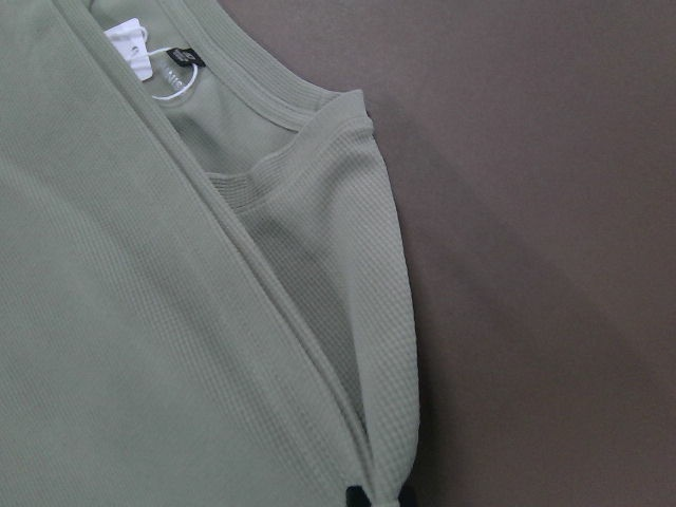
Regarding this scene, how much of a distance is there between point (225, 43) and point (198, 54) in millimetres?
15

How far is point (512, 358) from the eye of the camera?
0.20 meters

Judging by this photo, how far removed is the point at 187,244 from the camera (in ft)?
0.71

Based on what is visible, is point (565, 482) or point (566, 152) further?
point (566, 152)

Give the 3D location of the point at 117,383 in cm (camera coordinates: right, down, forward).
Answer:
(-10.1, 6.0, 22.2)

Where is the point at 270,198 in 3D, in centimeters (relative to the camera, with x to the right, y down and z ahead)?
(-3.2, -2.5, 22.5)

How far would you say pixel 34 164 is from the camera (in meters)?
0.25

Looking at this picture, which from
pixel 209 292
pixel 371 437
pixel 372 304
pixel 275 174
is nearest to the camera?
pixel 371 437

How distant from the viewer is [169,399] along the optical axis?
0.21m

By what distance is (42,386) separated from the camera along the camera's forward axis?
234mm

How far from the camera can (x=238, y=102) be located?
0.24 m

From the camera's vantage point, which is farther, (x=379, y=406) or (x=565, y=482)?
(x=565, y=482)

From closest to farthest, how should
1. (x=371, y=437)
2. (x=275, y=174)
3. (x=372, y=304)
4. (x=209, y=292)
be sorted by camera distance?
(x=371, y=437) < (x=372, y=304) < (x=209, y=292) < (x=275, y=174)

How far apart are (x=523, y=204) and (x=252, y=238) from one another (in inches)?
4.76

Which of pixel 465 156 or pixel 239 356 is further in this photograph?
pixel 465 156

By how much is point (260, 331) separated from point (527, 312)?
0.11 metres

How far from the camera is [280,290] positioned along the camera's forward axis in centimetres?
20.0

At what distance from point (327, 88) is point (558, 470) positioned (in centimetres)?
19.6

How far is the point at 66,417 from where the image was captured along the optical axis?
0.23 metres

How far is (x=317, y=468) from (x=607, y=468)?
0.11 metres

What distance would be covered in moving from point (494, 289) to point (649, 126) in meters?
0.10

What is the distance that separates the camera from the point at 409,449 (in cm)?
15.8

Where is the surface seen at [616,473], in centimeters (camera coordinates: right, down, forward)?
(10.8, 8.6, 18.9)
